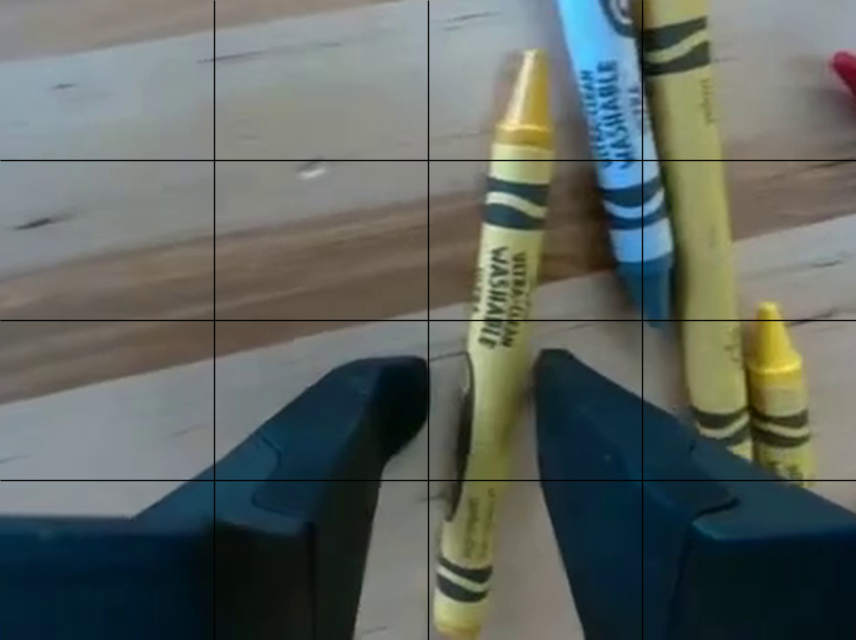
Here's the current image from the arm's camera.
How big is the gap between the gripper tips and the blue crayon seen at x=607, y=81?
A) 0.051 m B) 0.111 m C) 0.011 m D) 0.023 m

A)

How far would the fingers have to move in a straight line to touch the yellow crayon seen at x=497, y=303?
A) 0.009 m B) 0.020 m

B)

